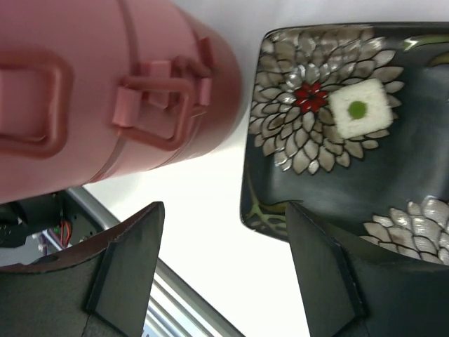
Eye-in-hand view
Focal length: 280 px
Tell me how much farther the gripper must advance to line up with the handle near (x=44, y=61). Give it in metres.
0.006m from the fingertips.
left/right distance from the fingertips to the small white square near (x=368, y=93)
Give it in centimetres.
Roughly 11.0cm to the right for the small white square near (x=368, y=93).
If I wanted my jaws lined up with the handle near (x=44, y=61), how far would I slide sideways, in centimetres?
Estimate: 6.0cm to the left.
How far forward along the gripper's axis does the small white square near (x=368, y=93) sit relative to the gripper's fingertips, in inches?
Around 3.9in forward.
